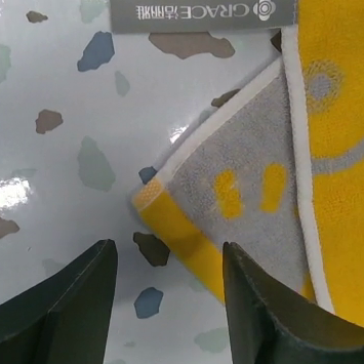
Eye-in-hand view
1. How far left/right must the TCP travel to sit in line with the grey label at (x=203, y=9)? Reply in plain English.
About 0.013 metres to the right.
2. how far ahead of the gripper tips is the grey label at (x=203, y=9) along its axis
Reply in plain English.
Approx. 0.058 metres.
